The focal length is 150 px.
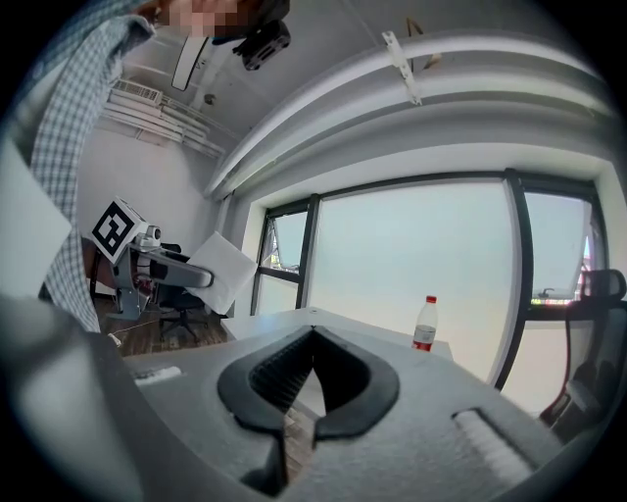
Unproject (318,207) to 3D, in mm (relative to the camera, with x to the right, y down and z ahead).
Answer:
(36, -450, 1489)

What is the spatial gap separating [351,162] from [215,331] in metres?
2.330

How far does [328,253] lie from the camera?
1.384m

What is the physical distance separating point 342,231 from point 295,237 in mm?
682

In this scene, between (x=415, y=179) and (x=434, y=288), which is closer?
(x=434, y=288)

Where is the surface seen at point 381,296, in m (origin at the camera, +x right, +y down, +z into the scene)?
(0.491, 0.339, 1.019)

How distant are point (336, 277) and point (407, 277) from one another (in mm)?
581

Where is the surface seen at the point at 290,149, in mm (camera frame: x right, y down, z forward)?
(-230, -939, 1202)

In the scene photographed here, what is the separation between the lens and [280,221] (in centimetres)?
203.2

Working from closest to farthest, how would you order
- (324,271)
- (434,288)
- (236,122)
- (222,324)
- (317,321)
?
(222,324) → (317,321) → (434,288) → (324,271) → (236,122)

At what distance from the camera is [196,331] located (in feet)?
4.539

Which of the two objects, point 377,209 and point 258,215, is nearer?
point 377,209

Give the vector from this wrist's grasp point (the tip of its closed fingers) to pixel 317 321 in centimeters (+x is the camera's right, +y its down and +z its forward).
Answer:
(2.0, 29.8, 59.1)

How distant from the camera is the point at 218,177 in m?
1.588

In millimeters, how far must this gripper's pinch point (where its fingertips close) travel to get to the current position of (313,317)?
715

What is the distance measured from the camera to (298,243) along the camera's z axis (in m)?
1.750

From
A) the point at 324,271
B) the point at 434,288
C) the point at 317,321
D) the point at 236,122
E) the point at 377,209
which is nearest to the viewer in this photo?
the point at 317,321

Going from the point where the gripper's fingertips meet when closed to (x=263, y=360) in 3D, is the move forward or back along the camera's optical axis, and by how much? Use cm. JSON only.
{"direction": "back", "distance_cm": 3.9}

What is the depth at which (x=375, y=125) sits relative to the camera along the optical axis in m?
0.788

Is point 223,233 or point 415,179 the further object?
point 223,233

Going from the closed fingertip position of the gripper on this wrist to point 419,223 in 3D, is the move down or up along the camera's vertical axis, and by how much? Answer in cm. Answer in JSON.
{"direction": "up", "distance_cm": 25.3}

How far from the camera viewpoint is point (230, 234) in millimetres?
2224

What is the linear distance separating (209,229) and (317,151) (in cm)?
227.8

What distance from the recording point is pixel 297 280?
1.461 meters

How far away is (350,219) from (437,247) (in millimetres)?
738

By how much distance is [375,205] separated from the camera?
115.9 centimetres

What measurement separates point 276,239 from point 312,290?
97.3cm
